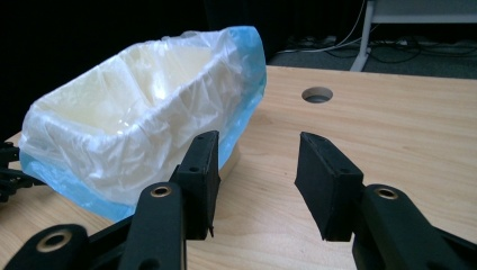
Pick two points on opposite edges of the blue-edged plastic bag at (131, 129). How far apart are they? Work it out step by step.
Real span ≈ 24.6 cm
Opposite edges: (39, 178), (265, 59)
Span in pixels = √((265 − 39)² + (178 − 59)²) = 255 px
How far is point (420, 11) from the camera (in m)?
1.402
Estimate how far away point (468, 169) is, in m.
0.259
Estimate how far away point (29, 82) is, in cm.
91.2
